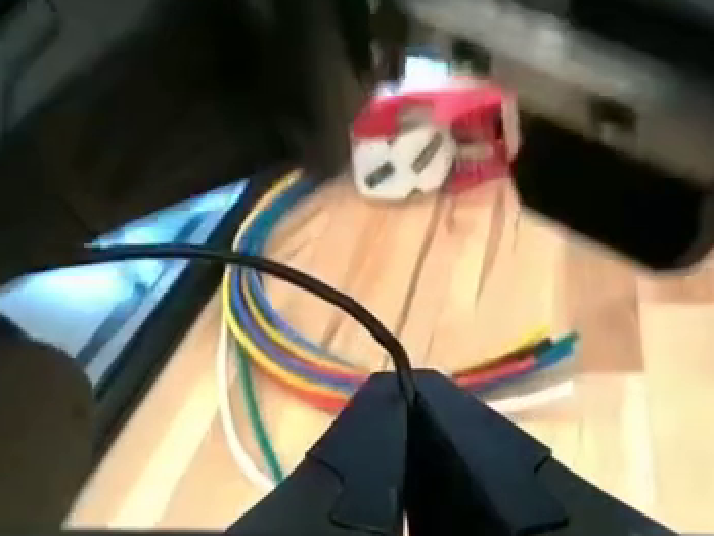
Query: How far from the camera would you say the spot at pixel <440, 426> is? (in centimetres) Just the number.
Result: 8.0
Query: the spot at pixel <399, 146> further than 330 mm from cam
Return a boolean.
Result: True
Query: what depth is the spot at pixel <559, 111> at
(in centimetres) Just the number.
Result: 9.8
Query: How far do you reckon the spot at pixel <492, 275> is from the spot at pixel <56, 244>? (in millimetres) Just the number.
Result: 345
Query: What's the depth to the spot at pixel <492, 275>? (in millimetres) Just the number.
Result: 413
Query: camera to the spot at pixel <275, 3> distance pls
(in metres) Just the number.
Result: 0.087
